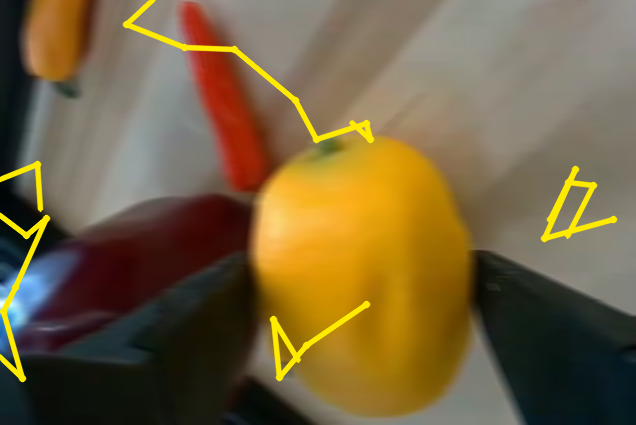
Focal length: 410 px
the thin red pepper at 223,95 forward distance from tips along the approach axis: 1 inch
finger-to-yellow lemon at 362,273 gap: 1 inch
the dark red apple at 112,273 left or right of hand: left
